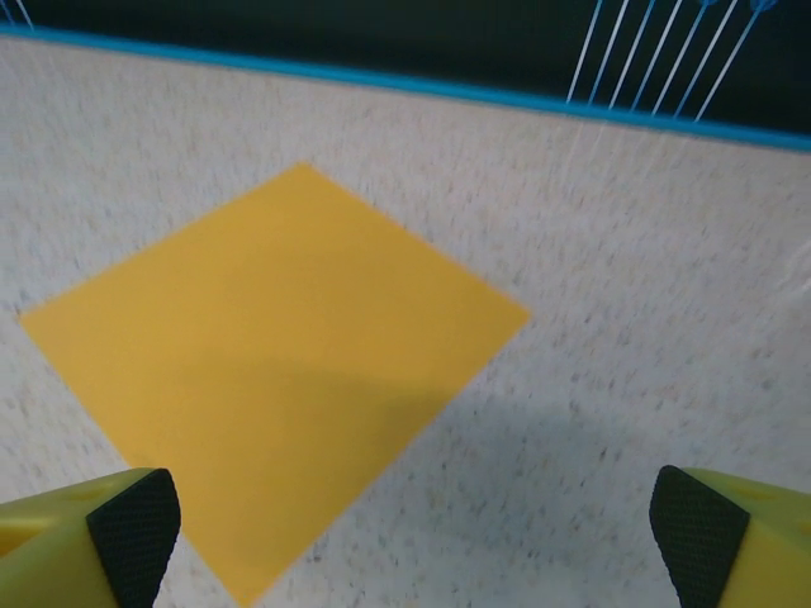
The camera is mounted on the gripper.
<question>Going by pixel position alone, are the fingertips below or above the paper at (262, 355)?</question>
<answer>below</answer>
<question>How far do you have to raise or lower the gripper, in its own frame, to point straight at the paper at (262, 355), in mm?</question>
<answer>down by 56</answer>
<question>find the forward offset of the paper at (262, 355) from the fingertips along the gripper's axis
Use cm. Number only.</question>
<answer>14.0</answer>
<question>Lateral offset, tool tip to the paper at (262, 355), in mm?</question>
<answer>left by 73</answer>
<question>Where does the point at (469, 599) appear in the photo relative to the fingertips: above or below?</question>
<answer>below</answer>
